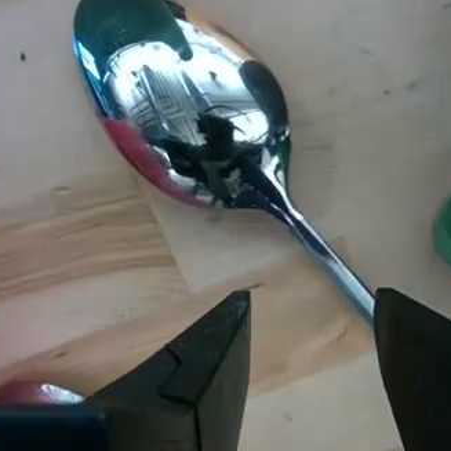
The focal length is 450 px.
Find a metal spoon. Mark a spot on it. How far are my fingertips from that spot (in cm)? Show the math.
Where the fingertips would meet: at (315, 306), depth ≈ 11.0 cm
Metal spoon: at (189, 98), depth ≈ 10.9 cm
Forward = object depth − fingertip depth = 10.9 − 11.0 = -0.1 cm
Right of the fingertips ≈ -3.1 cm
Down from the fingertips ≈ -5.1 cm
Distance = √(forward² + right² + down²) = √((-0.1)² + (-3.1)² + (-5.1)²) = 6.0 cm
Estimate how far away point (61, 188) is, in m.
0.12
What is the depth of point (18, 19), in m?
0.11
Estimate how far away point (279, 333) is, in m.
0.14
